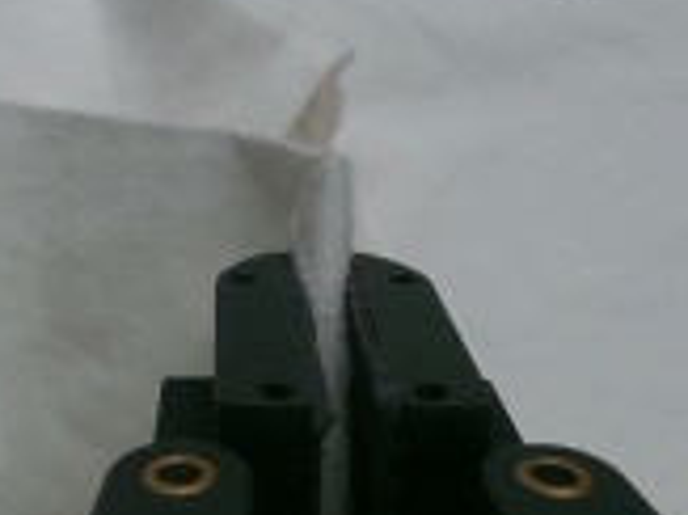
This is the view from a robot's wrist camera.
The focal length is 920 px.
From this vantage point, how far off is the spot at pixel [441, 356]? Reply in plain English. Roughly 8.6 centimetres.
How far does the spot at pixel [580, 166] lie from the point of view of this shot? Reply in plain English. 21.4 centimetres, roughly.
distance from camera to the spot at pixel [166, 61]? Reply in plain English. Maybe 21.4 centimetres.
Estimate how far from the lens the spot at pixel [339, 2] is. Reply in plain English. 23.6 centimetres, roughly.
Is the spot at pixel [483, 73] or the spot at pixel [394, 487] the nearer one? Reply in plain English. Pretty sure it's the spot at pixel [394, 487].
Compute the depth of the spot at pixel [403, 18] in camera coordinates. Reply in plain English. Looks like 23.6 centimetres.
